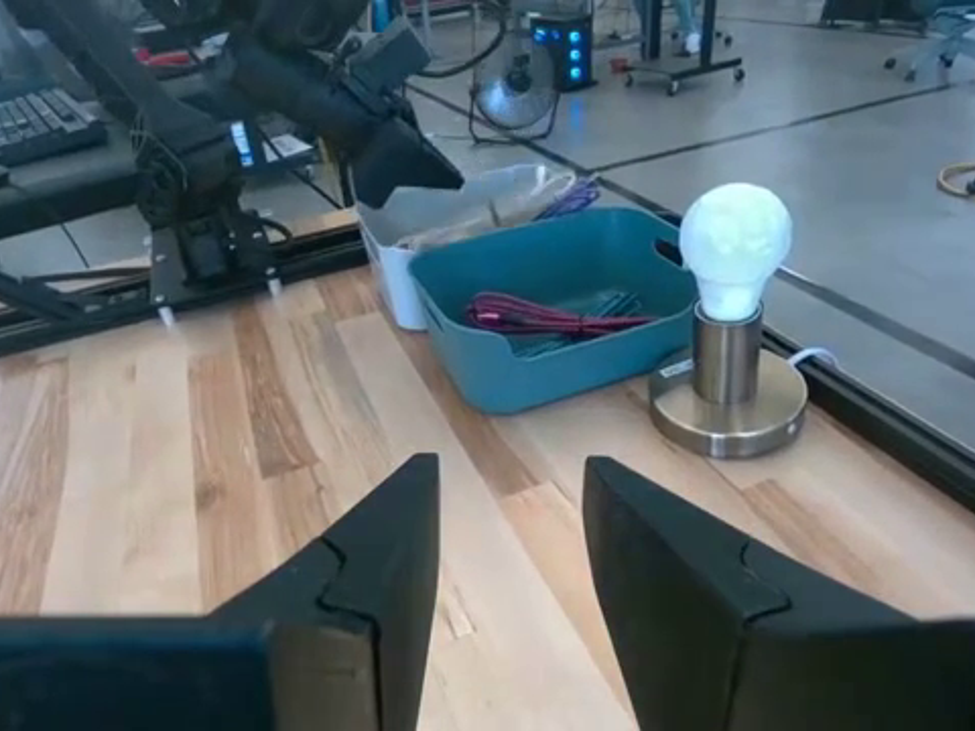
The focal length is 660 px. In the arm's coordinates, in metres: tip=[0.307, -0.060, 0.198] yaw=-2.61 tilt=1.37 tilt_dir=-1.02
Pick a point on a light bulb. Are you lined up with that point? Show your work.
Light bulb: pixel (736, 232)
Going straight down, the gripper lands: below the picture
Offset right in the picture ~ 0.135 m
Offset up in the picture ~ 0.253 m
Picture right, in the arm's axes = (cos(yaw), sin(yaw)) = (cos(-2.61), sin(-2.61)) = (-0.862, -0.507)
Picture up, in the arm's axes = (-sin(yaw), cos(yaw)) = (0.507, -0.862)
Move = offset right * picture right + offset up * picture up = 0.135 * (-0.862, -0.507) + 0.253 * (0.507, -0.862) = (0.012, -0.287) m
Goal = tip + move = (0.307, -0.060) + (0.012, -0.287) = (0.319, -0.347) m
Distance to move = sqrt(0.012**2 + (-0.287)**2) = 0.287 m
Lined up (within 0.02 m)? 0.287 >= 0.02, so no
